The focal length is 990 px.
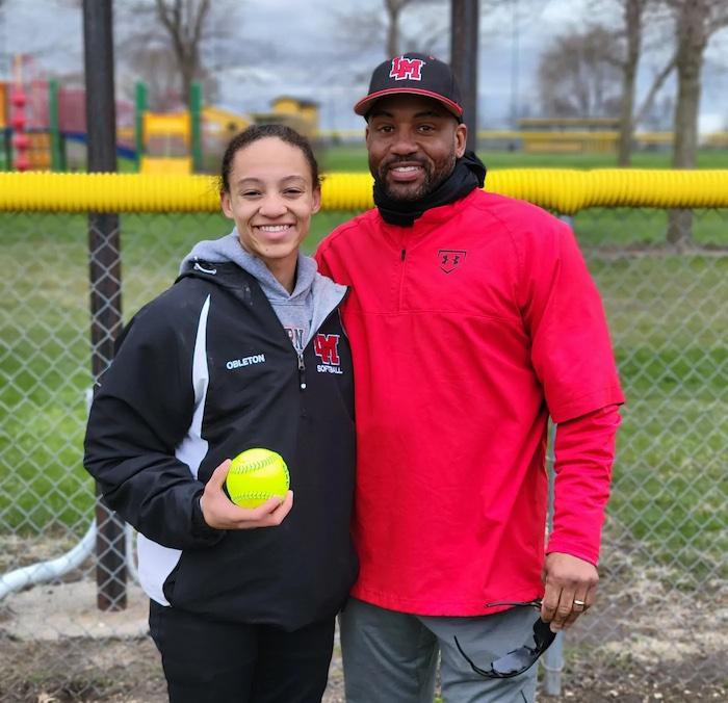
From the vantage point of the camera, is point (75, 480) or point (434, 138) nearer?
point (434, 138)

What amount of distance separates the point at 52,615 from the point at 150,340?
2340mm

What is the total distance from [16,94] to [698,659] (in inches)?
909

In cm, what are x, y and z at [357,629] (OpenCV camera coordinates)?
(-2, 70, 251)

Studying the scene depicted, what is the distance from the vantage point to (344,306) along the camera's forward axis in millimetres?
2451

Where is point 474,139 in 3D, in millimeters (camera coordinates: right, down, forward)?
(400, -765, 3582)

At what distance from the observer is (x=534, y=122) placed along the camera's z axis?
217 ft

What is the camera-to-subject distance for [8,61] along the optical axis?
3825 cm

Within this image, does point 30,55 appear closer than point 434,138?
No

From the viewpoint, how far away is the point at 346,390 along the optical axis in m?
2.36

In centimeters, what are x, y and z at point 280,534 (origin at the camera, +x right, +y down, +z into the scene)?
(-19, 41, 220)

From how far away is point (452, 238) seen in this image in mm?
2342

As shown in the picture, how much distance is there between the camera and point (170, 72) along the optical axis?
47.4 metres

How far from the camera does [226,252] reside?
225cm

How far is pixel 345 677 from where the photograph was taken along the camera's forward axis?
258cm

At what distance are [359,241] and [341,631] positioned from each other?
3.31 ft

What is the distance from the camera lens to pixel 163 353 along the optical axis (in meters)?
2.13

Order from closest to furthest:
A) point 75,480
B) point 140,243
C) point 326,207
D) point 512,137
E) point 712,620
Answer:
point 326,207
point 712,620
point 75,480
point 140,243
point 512,137

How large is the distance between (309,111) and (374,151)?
4896 cm

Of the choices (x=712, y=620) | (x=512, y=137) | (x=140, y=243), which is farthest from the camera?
(x=512, y=137)

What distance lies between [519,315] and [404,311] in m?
0.27

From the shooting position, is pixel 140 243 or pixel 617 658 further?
pixel 140 243

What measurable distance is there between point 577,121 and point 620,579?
185ft
